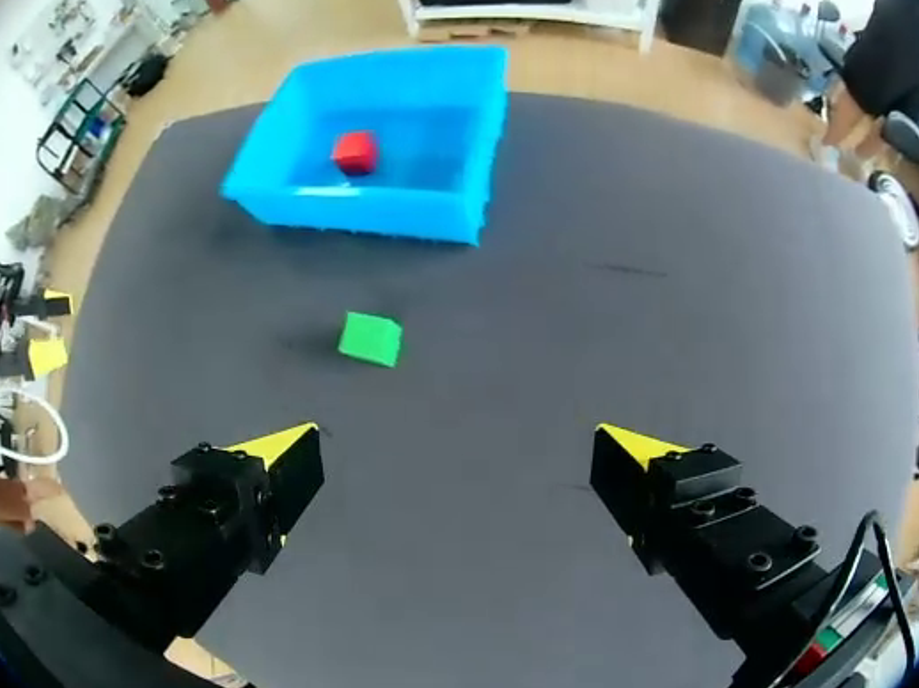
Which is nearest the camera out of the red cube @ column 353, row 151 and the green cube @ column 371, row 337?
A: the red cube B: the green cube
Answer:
B
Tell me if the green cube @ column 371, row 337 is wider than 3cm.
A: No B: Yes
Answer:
B
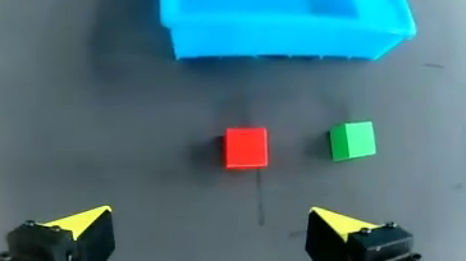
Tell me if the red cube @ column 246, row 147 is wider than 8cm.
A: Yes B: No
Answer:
B
